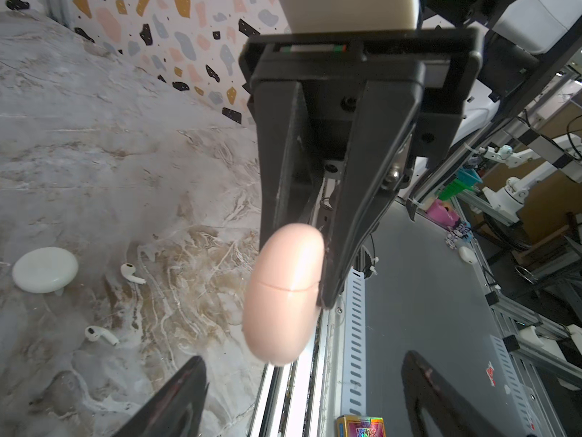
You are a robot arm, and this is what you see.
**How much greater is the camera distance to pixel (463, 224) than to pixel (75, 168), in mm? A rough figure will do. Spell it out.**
three hundred fifty-five millimetres

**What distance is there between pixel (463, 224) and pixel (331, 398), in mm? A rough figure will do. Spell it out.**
six hundred seventy-seven millimetres

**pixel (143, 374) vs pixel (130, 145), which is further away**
pixel (130, 145)

